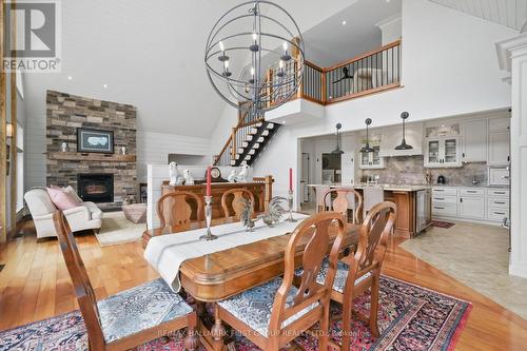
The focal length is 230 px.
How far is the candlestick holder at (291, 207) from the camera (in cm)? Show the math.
Opposite edges: (291, 189), (291, 222)
Actual size: about 31.6 cm
Size in the image = 222 - 189 = 33 px
Distance = focal length * actual size / size in the image = 230 * 31.6 / 33 = 220.2 cm
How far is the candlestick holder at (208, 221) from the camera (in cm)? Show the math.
Opposite edges: (211, 195), (205, 240)
Actual size: about 30.8 cm
Size in the image = sqrt((211 - 205)^2 + (240 - 195)^2) = 45 px
Distance = focal length * actual size / size in the image = 230 * 30.8 / 45 = 157.4 cm
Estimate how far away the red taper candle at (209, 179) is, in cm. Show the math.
Opposite edges: (209, 166), (208, 196)
Actual size: about 19.8 cm
Size in the image = sqrt((209 - 208)^2 + (196 - 166)^2) = 30 px
Distance = focal length * actual size / size in the image = 230 * 19.8 / 30 = 151.8 cm
